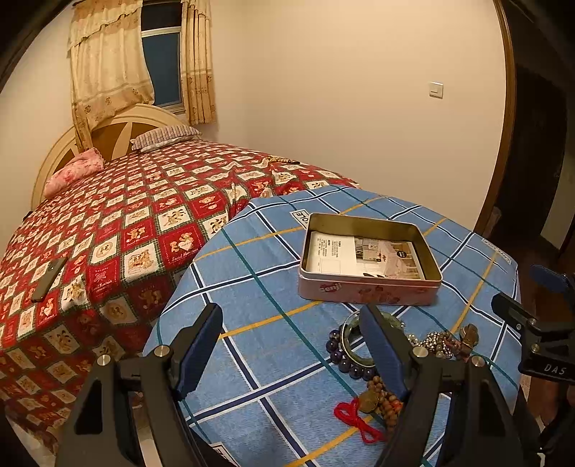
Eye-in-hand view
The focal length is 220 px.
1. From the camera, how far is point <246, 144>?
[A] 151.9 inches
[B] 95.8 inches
B
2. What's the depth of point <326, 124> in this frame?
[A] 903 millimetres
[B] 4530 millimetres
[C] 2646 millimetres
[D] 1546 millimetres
D
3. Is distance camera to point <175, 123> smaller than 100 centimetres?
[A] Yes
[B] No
B
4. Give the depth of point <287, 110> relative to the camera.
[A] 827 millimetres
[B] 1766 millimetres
B
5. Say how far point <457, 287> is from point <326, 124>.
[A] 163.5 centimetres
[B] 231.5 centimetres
A
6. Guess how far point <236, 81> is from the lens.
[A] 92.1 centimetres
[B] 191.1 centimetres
B
